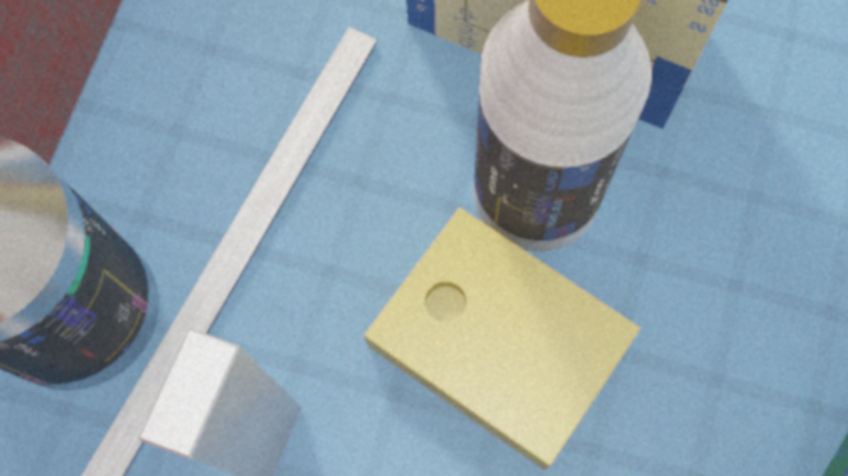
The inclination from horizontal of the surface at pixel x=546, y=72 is 66°.
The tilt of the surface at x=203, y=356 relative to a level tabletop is 0°.
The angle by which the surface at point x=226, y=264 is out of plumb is 90°.
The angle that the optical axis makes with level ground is 72°.
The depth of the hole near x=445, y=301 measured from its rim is 1 cm.
